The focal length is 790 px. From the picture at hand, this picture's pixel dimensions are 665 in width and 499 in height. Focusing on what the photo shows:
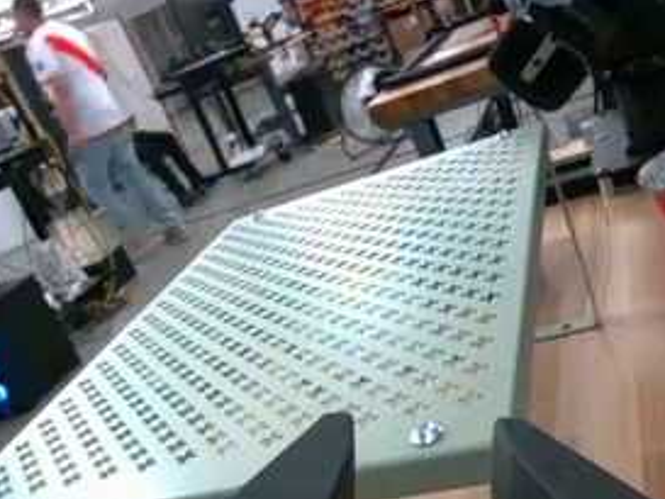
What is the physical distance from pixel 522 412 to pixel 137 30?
5.45m

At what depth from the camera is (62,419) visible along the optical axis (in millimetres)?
330

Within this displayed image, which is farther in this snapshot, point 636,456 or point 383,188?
point 383,188

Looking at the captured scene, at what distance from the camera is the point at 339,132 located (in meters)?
5.46

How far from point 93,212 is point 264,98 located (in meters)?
1.45

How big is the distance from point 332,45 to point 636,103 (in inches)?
182.47

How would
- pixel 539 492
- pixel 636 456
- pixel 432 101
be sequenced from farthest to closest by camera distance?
pixel 432 101 → pixel 636 456 → pixel 539 492

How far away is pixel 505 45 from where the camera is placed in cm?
57.3

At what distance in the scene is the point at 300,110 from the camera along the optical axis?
5.46 m

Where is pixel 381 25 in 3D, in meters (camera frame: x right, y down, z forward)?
(0.306, -1.356, 4.945)

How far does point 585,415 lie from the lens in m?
0.42

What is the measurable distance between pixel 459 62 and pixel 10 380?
8.231 ft

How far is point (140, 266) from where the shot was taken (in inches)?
187.98

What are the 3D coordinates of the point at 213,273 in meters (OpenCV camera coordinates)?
(-0.067, 0.015, 0.453)

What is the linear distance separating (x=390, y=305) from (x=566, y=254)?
0.37 metres

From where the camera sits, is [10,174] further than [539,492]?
Yes

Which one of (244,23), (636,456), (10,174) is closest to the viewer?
(636,456)

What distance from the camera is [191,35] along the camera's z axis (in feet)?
17.20

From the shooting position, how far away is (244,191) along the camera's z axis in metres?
5.36

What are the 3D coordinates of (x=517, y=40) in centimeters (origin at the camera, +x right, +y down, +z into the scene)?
(13.2, -14.7, 56.8)

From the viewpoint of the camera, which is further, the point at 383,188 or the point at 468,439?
the point at 383,188

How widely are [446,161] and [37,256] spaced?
13.827 ft

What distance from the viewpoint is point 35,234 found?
446.9 centimetres
